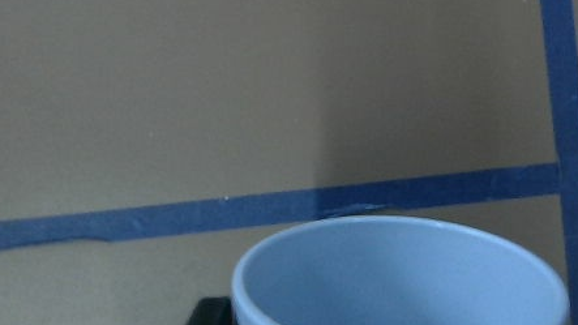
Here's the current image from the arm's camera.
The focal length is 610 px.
To line the gripper up with the cup at (363, 308), it needs to move 0.013 m to the left.
In this image, the depth of the cup at (363, 308) is roughly 0.169 m.
Relative to where the jaws point in the wrist view, the cup at (363, 308) is 0.004 m down.
